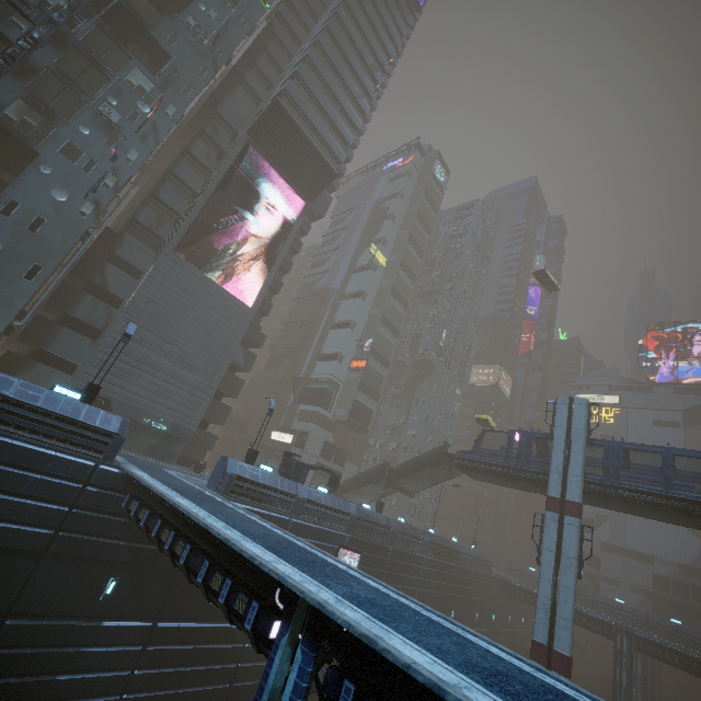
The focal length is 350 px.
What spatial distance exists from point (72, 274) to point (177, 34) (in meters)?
23.5

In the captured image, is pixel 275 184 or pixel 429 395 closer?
pixel 275 184

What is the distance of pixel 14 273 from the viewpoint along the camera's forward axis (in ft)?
75.8

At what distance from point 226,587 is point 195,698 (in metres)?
15.5

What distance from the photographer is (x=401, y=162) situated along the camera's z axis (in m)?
73.9

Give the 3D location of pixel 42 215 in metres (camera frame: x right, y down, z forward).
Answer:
(-21.28, -9.33, 24.19)

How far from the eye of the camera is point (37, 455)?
14.2m

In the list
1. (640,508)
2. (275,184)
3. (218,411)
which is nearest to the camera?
(640,508)

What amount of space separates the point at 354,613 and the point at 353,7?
58.1 metres

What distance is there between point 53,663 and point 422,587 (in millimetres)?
28779

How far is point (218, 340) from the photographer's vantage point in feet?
103

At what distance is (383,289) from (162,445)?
42.5 metres

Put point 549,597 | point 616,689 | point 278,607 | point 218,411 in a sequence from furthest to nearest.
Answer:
point 616,689 → point 218,411 → point 549,597 → point 278,607

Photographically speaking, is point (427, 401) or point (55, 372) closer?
point (55, 372)

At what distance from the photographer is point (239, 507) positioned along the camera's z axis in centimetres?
1706

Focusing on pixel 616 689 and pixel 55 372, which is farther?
pixel 616 689

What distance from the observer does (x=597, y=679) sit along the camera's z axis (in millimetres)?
66875

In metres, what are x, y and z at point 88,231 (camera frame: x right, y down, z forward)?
(-19.58, -8.87, 26.16)

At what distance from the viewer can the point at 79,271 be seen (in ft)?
87.9

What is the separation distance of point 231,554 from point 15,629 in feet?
38.2

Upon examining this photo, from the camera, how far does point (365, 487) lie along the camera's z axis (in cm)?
3891

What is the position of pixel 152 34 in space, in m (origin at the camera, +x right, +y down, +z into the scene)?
(-16.82, -26.89, 29.83)

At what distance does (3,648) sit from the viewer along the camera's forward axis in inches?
525
